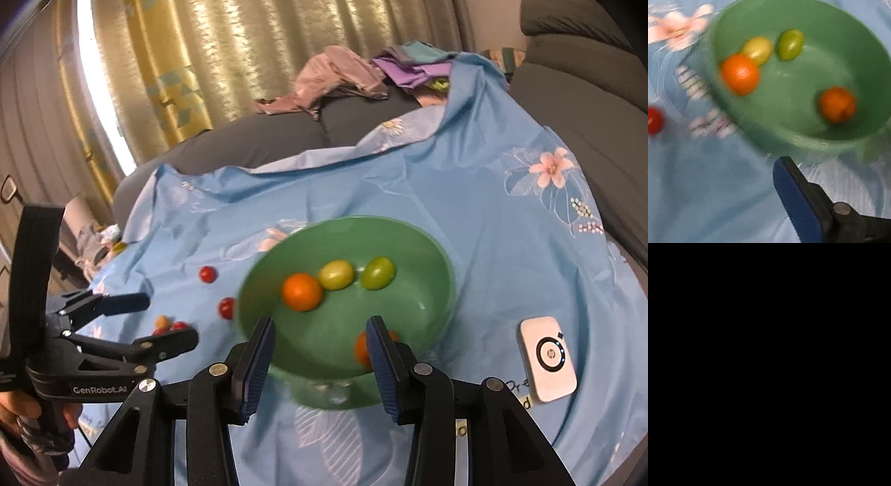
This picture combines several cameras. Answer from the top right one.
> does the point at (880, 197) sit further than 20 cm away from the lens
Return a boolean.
true
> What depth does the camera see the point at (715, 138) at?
about 21.7 cm
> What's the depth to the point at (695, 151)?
about 22.3 cm
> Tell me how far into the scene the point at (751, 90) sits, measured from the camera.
about 25.9 cm
